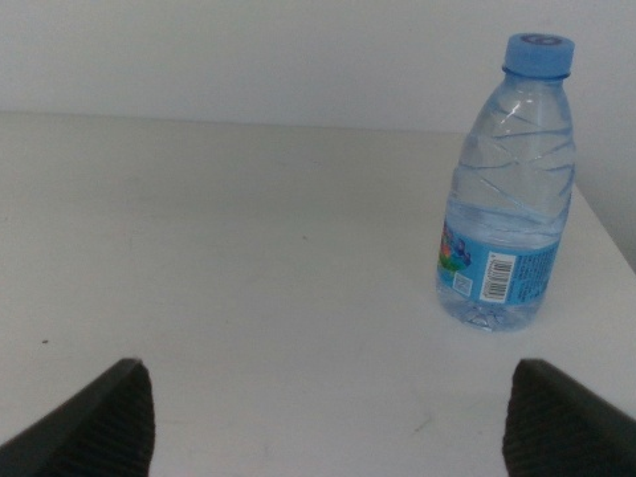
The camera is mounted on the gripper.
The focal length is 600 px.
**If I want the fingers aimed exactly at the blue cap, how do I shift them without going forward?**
Right by 0.105 meters / up by 0.054 meters

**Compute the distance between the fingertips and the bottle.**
0.230 meters

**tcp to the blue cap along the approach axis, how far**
0.200 meters

